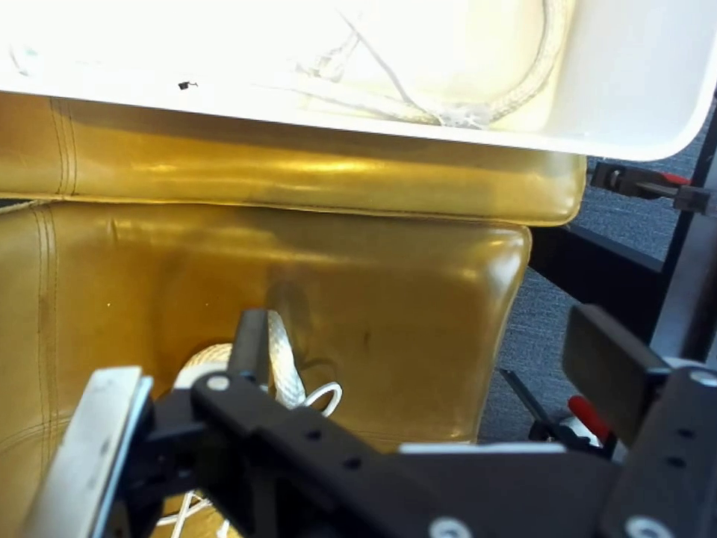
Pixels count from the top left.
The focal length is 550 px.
Q1. Find the real distance, not the image one, between the point at (x=660, y=310) and the point at (x=391, y=47). (Unit: centimeters) Round it.
A1. 31

Q2. Estimate how far from the lens the point at (x=5, y=408) is. (Unit: centimeters) Round it.
A2. 43

Q3. From this vantage point, how far off is the point at (x=391, y=47), in centimeters? Round it.
A3. 41

Q4. Figure out whether the point at (x=660, y=310) or the point at (x=186, y=482) is nearer the camera.
A4. point at (x=186, y=482)

Q5. quick q: the point at (x=631, y=491) under 6 cm from the cam? Return a boolean.
A5. False

Q6. Is the camera more than 20 cm away from the point at (x=449, y=427)? Return a boolean.
A6. True

